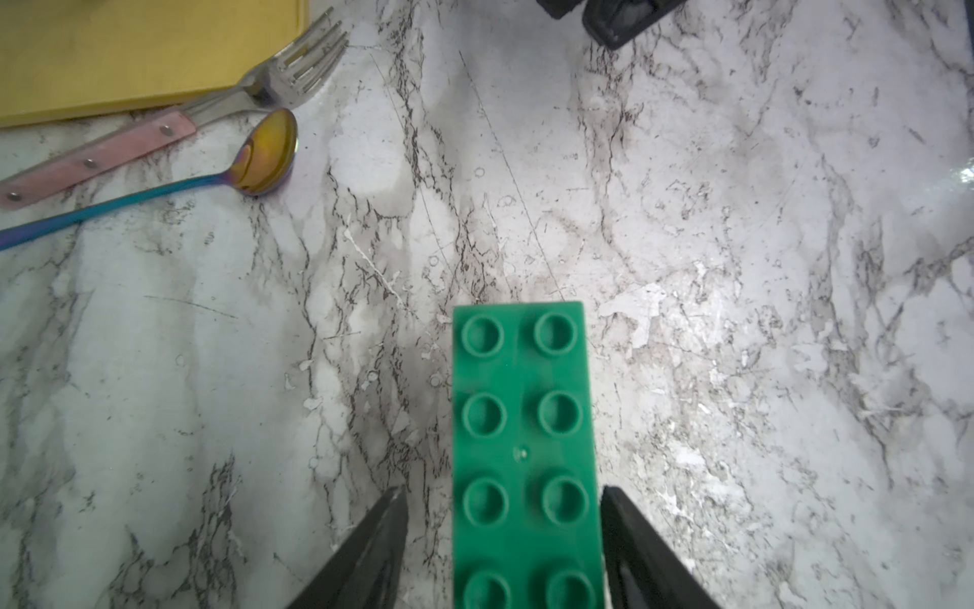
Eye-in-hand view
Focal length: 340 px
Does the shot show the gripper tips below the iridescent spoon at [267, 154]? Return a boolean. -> True.
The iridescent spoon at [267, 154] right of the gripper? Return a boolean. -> False
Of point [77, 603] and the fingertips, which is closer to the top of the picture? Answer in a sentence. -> The fingertips are nearer the top of the picture than point [77, 603].
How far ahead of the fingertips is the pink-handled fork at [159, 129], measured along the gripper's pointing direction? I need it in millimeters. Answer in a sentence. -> The forward distance from the fingertips along the gripper's pointing direction to the pink-handled fork at [159, 129] is 143 mm.
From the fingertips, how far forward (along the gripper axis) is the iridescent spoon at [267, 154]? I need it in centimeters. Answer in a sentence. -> The iridescent spoon at [267, 154] lies ahead of the gripper tips, along the gripper axis, by 12.4 cm.
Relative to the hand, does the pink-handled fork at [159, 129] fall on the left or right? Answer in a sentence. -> The pink-handled fork at [159, 129] lies to the gripper's left.
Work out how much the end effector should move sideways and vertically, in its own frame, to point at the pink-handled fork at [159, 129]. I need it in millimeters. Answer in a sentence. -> The sideways and vertical offset from the gripper's axis to the pink-handled fork at [159, 129] is 183 mm to the left and 87 mm up.
